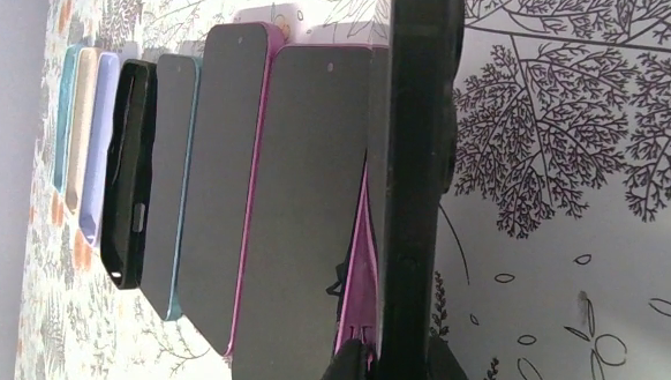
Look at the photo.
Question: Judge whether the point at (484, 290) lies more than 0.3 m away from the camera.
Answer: No.

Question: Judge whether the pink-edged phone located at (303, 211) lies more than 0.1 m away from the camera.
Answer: Yes.

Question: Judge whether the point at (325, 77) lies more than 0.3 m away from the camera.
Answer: No.

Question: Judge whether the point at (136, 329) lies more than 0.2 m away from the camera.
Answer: Yes.

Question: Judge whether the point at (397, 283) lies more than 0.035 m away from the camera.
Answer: Yes.

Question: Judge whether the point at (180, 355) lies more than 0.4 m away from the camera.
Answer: No.

